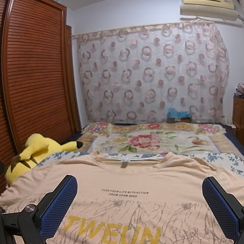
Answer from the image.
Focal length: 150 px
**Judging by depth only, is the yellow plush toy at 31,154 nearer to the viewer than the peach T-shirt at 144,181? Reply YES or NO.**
NO

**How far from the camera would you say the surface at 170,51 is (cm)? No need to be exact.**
189cm

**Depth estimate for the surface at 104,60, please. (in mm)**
2176mm

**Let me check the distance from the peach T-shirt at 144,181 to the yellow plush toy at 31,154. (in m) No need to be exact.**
0.64m

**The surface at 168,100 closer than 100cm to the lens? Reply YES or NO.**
NO

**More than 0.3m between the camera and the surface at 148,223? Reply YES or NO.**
NO

